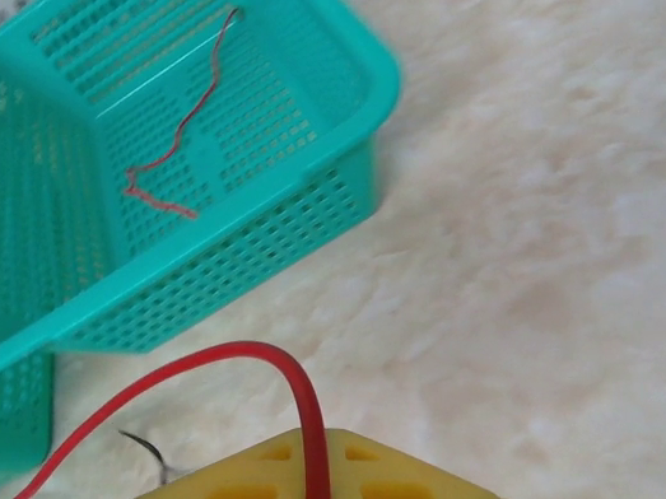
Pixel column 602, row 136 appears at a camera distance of 0.283 m.
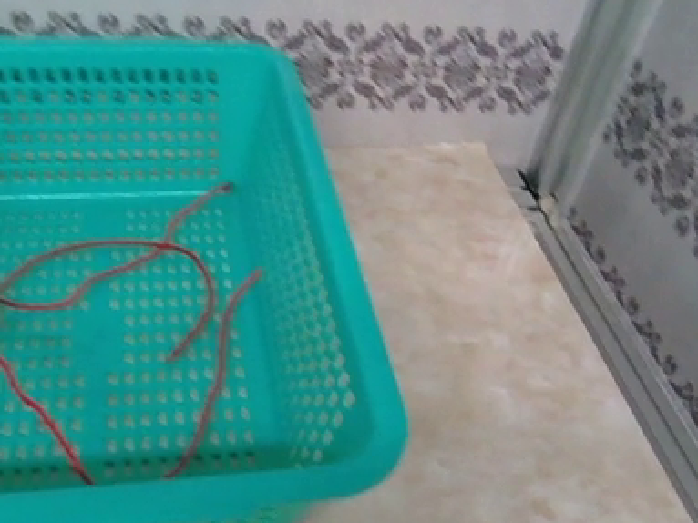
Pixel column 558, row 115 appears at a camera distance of 0.621 m.
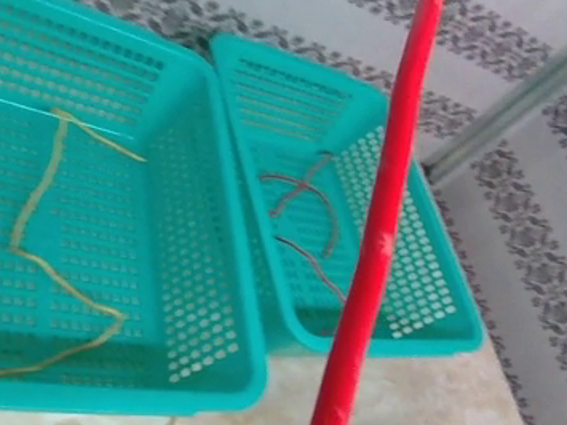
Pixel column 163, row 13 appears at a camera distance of 0.680 m.
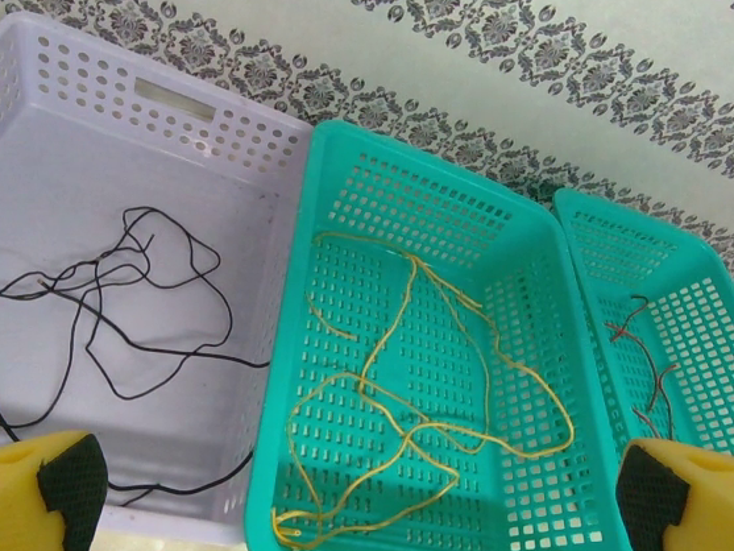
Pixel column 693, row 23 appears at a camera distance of 0.459 m.
